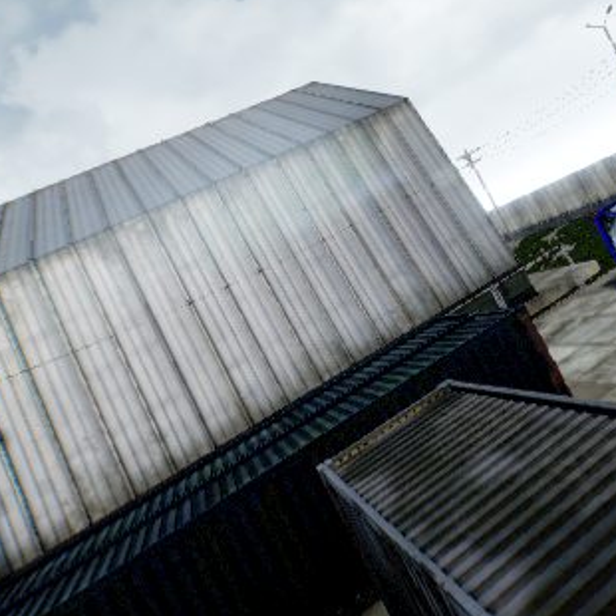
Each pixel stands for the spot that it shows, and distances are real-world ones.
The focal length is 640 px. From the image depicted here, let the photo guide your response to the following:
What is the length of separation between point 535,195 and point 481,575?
53.0m

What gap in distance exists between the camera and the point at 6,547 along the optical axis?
2441cm

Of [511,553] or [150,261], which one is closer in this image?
[511,553]

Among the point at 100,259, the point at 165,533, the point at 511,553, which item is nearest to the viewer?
the point at 511,553

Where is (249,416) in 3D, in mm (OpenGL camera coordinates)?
(-1921, -3713, -25614)

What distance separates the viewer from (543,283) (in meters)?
29.0

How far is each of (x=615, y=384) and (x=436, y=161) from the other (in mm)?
16183

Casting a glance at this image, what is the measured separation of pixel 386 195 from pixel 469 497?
2238cm

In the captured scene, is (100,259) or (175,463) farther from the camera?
(100,259)

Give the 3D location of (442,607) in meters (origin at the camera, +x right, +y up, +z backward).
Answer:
(1.23, -2.53, -6.08)

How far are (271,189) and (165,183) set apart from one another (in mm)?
5298

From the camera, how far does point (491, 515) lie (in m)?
6.26

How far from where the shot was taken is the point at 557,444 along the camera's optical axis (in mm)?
6776

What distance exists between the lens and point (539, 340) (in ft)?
44.5

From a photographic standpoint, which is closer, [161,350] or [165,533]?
[165,533]

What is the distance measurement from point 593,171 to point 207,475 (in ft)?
130

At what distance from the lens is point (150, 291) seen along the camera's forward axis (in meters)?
26.6

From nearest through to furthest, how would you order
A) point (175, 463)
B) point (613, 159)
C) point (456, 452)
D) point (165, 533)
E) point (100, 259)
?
point (456, 452) < point (165, 533) < point (175, 463) < point (100, 259) < point (613, 159)

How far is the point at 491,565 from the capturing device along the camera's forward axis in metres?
5.48

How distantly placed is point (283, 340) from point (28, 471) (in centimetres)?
926

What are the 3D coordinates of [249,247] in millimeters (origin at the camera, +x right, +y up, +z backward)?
(-2277, 2697, -27212)

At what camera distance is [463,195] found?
2825 cm

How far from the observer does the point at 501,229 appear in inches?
2447
